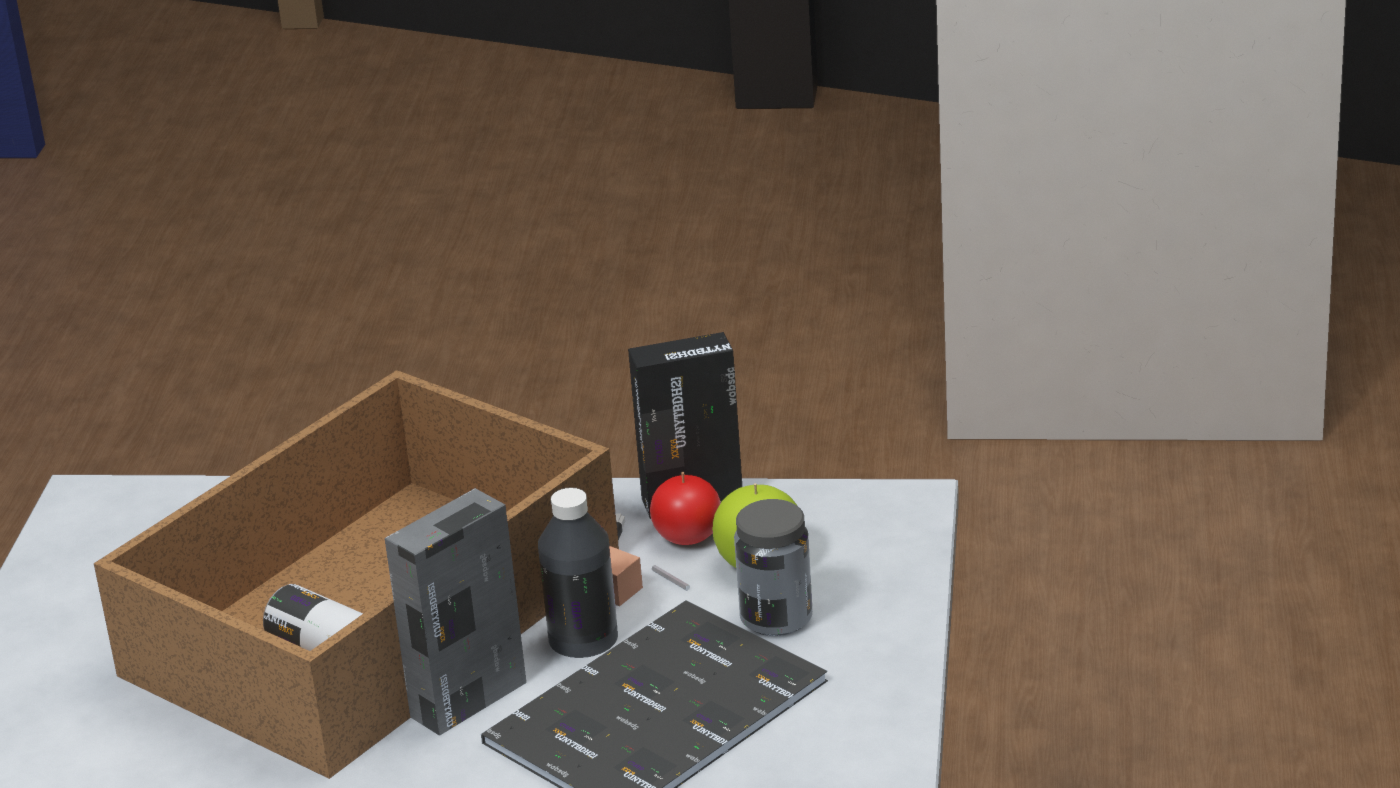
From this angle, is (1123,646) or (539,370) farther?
(539,370)

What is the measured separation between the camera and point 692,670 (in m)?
2.498

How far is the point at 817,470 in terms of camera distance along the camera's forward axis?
13.857 ft

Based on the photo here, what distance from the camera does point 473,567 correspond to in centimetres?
242.0

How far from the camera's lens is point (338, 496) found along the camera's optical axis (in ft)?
8.921

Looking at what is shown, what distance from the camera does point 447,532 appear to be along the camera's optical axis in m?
2.390

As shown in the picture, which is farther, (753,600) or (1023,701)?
(1023,701)

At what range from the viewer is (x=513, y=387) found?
448.2 cm

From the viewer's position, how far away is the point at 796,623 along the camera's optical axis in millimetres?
2544

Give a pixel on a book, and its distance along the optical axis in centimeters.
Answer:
[656,705], 245.9 centimeters

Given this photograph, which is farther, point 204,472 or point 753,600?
point 204,472

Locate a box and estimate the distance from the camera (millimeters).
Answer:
(686, 413), 2675 millimeters

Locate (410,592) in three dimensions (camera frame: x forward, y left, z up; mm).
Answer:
(2395, 237, -162)

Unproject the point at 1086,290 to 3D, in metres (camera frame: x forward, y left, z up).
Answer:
(4.114, -0.543, 0.145)

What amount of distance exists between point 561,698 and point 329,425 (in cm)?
37.9

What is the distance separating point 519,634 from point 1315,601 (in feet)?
5.536

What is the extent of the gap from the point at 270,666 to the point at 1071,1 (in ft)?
6.135

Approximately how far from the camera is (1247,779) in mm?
3563

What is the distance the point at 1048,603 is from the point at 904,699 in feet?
4.830
